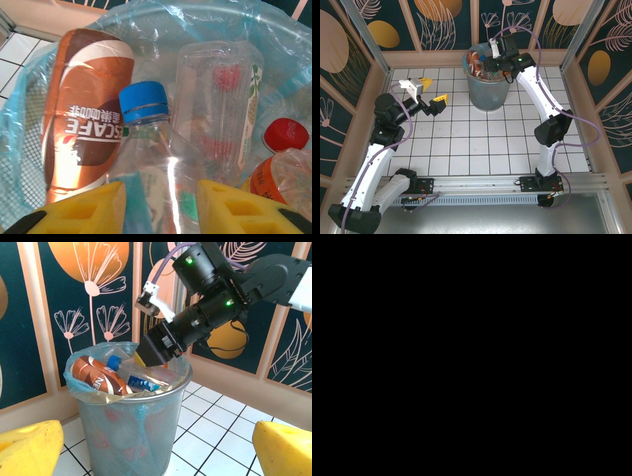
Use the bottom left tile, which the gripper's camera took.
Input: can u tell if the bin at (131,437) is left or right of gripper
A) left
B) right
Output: A)
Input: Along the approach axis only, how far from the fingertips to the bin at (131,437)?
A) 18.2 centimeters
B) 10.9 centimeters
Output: A)
